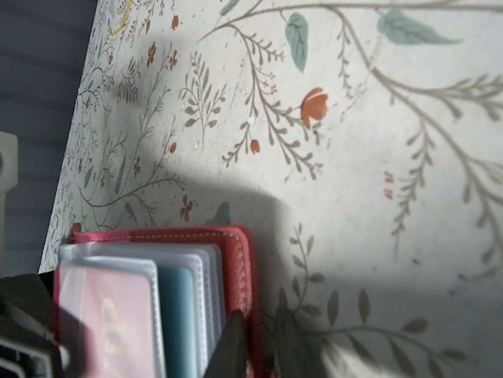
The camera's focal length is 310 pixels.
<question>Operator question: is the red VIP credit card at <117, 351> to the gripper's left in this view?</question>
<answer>Yes.</answer>
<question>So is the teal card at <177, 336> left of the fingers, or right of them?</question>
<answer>Left!</answer>
